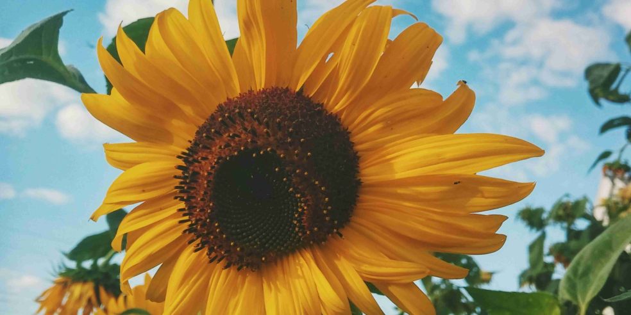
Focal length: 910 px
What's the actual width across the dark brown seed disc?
8.9 centimeters
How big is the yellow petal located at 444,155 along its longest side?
7.8 centimeters
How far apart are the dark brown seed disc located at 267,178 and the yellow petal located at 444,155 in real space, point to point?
8.8 centimeters
